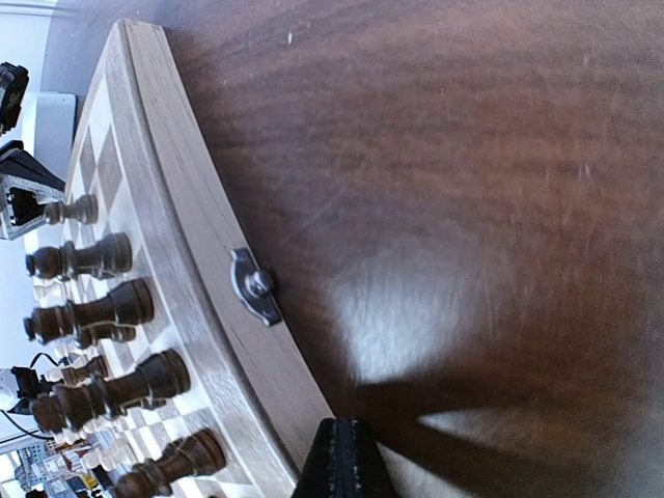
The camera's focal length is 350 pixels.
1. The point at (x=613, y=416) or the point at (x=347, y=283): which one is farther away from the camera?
The point at (x=347, y=283)
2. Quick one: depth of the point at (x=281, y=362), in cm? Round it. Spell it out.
Ten centimetres
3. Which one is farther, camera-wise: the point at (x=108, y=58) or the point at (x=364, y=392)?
The point at (x=108, y=58)
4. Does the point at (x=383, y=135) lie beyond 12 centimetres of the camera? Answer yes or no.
No
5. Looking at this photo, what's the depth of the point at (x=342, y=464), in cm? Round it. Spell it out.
Seven centimetres
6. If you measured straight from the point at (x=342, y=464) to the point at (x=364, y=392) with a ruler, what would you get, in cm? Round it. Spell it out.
Three centimetres
